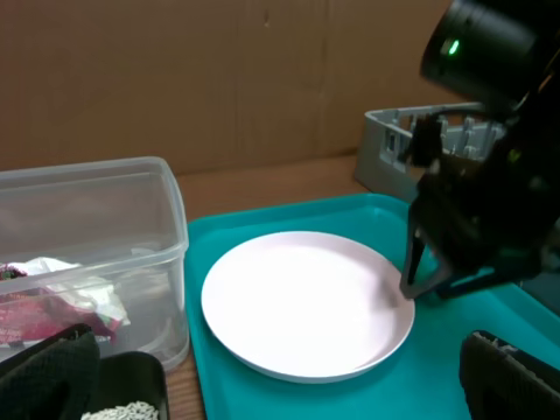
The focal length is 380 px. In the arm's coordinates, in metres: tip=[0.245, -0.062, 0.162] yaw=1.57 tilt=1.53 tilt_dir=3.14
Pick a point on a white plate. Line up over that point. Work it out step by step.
White plate: pixel (309, 314)
Spot straight below the gripper: below the picture
Offset right in the picture ≈ 0.032 m
Offset up in the picture ≈ 0.186 m
Picture right, in the arm's axes = (cos(yaw), sin(yaw)) = (cos(1.57), sin(1.57)) = (0.001, 1.000)
Picture up, in the arm's axes = (-sin(yaw), cos(yaw)) = (-1.000, 0.001)
Move = offset right · picture right + offset up · picture up = 0.032 · (0.001, 1.000) + 0.186 · (-1.000, 0.001) = (-0.186, 0.032) m
New position = tip + move = (0.245, -0.062) + (-0.186, 0.032) = (0.059, -0.030) m
Distance to move = √((-0.186)² + 0.032²) = 0.189 m
Lined up before the move (within 0.02 m)? 0.189 ≥ 0.02, so no
